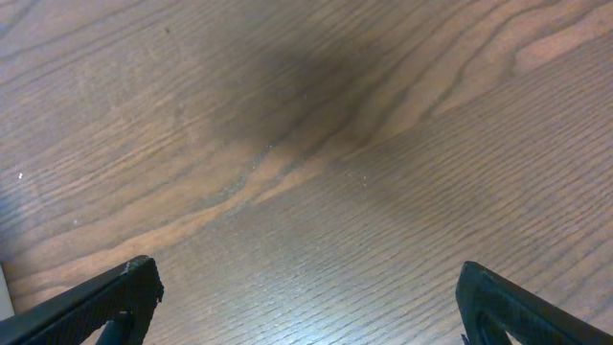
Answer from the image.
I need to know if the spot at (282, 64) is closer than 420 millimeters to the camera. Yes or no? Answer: Yes
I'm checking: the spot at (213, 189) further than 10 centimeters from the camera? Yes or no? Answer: Yes
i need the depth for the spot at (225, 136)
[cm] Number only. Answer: 25.4
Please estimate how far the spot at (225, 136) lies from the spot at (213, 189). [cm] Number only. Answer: 4.4
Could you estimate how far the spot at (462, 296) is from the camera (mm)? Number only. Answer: 94
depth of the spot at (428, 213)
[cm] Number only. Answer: 22.4
